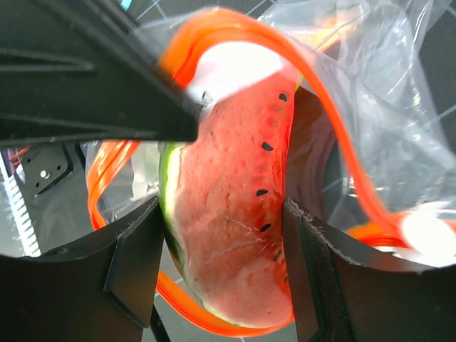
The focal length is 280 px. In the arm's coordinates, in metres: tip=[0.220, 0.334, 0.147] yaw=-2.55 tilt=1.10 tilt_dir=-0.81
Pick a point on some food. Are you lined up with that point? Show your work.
Food: at (222, 181)
Spot straight below the gripper: (223, 204)
Error right in the picture: about 0.013 m
Error up in the picture: about 0.005 m
Picture right, in the arm's axes = (cos(yaw), sin(yaw)) = (cos(-2.55), sin(-2.55)) = (-0.830, -0.558)
Picture up, in the arm's axes = (-sin(yaw), cos(yaw)) = (0.558, -0.830)
Move = error right * picture right + error up * picture up = 0.013 * (-0.830, -0.558) + 0.005 * (0.558, -0.830) = (-0.008, -0.011) m
Target = tip + move = (0.220, 0.334) + (-0.008, -0.011) = (0.212, 0.323) m
Length of the move = sqrt((-0.008)^2 + (-0.011)^2) = 0.014 m
Lined up (within 0.02 m)? 0.014 < 0.02, so yes
